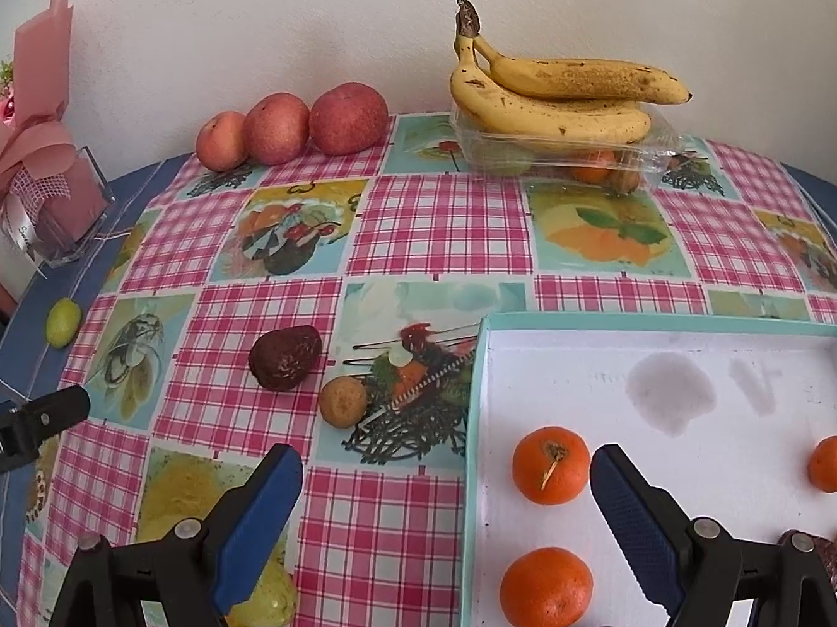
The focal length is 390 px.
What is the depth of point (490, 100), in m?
0.236
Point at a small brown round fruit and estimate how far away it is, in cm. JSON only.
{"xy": [342, 397], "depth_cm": 18.5}
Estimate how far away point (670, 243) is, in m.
0.247
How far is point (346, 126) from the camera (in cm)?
30.6
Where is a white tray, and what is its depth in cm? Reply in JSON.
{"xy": [748, 365], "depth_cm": 19.4}
